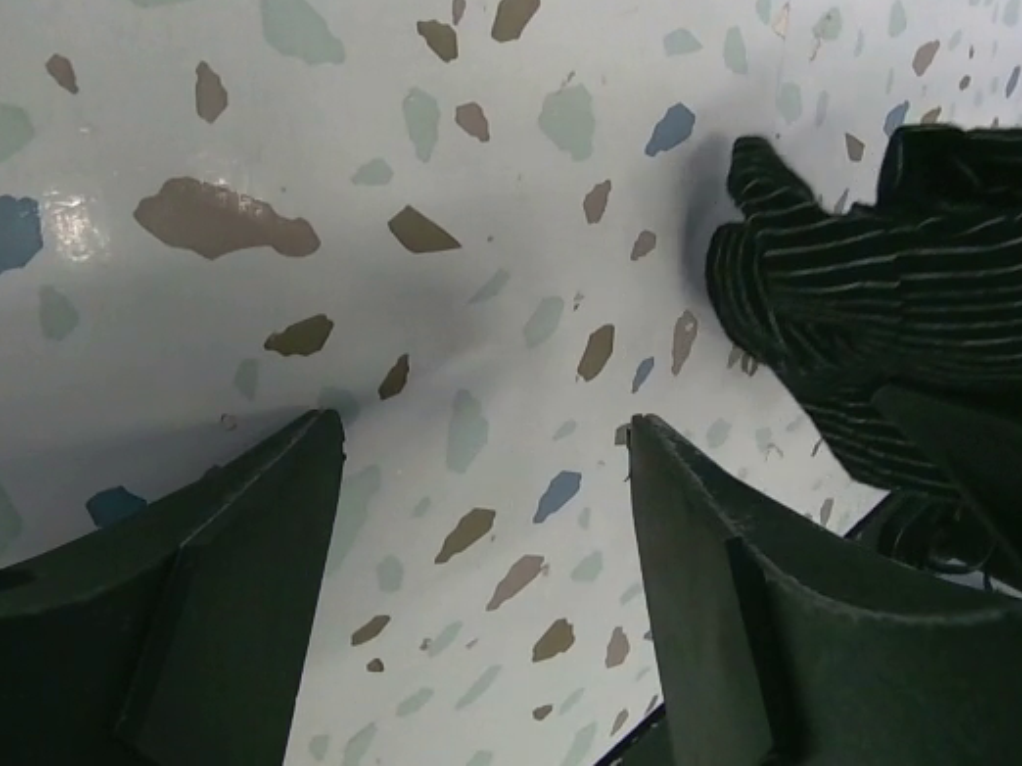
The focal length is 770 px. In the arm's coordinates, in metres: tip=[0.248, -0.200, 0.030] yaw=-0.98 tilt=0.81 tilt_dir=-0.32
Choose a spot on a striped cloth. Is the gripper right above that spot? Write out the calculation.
Striped cloth: pixel (968, 281)
Spot straight below the gripper: (417, 384)
Error right in the picture ~ 0.090 m
Error up in the picture ~ 0.023 m
Picture right, in the arm's axes = (cos(yaw), sin(yaw)) = (cos(-0.98), sin(-0.98)) = (0.557, -0.830)
Picture up, in the arm's axes = (-sin(yaw), cos(yaw)) = (0.830, 0.557)
Move = error right * picture right + error up * picture up = 0.090 * (0.557, -0.830) + 0.023 * (0.830, 0.557) = (0.069, -0.062) m
New position = tip + move = (0.248, -0.200) + (0.069, -0.062) = (0.317, -0.262) m
Length of the move = sqrt(0.069**2 + (-0.062)**2) = 0.093 m
Lined up (within 0.02 m)? 0.093 >= 0.02, so no
